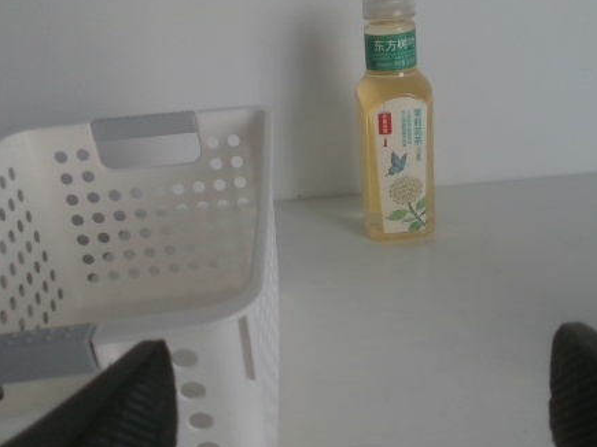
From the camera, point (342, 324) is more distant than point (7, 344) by 0.22 m.
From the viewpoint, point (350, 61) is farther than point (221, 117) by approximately 0.14 m.
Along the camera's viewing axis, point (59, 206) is 0.48 m out.
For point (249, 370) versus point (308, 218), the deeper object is point (308, 218).
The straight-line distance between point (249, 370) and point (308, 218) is 0.38 m.
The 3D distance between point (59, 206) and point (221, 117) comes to 0.14 m.
